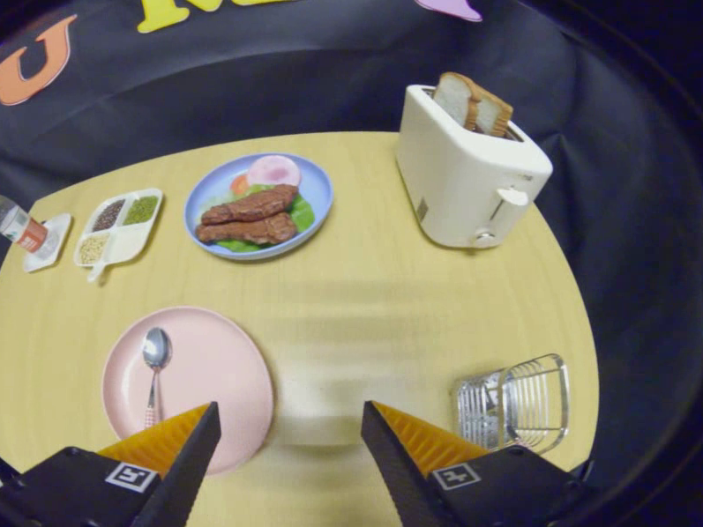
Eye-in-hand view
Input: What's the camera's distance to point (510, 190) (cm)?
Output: 25.2 cm
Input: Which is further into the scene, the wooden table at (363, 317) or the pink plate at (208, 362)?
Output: The wooden table
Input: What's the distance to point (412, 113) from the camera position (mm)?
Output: 324 mm
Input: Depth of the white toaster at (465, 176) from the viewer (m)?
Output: 0.254 m
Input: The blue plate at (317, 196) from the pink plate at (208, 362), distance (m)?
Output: 0.283 m
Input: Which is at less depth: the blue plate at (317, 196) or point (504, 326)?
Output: Point (504, 326)
